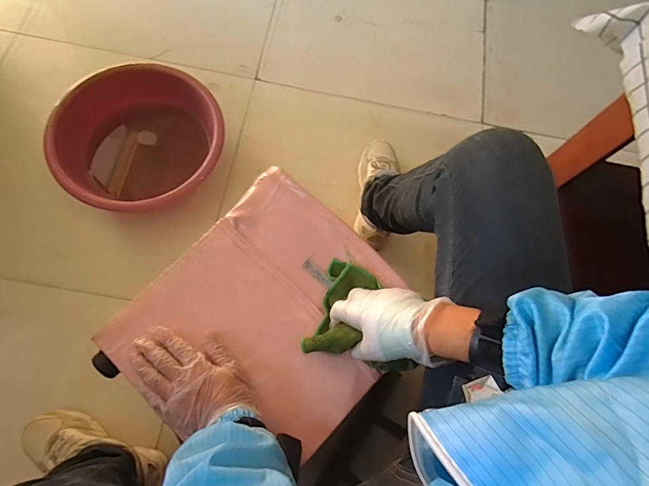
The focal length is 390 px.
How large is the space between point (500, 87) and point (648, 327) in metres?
0.957

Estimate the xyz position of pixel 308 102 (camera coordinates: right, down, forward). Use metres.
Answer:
(-0.042, -0.370, 1.039)

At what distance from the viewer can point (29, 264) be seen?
0.848 m

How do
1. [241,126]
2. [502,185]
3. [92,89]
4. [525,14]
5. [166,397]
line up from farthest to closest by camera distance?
1. [525,14]
2. [241,126]
3. [92,89]
4. [166,397]
5. [502,185]

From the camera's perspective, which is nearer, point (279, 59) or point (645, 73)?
point (645, 73)

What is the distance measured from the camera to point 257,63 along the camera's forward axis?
1.064m

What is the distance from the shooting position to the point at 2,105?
98.7 cm

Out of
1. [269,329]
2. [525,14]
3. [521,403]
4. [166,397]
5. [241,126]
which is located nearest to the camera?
[521,403]

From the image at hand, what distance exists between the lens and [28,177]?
0.915 m

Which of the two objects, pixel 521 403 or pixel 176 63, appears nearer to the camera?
pixel 521 403

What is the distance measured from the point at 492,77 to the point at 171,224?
93.2cm

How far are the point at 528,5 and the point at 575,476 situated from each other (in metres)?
1.376

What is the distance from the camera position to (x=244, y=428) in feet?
1.232

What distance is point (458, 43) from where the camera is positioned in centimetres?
111.6

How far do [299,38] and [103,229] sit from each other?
2.403ft

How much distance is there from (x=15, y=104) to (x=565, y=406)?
4.181ft

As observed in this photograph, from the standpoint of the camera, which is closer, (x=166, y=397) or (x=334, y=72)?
(x=166, y=397)

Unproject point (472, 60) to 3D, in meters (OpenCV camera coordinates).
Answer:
(0.413, -0.509, 1.101)

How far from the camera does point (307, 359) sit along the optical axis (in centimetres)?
50.6

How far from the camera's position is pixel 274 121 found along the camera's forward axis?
3.297 feet

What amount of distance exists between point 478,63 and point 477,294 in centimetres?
92.1

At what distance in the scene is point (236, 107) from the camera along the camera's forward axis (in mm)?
1012

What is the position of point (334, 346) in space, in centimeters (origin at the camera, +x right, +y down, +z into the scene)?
(1.2, 12.2, 46.8)
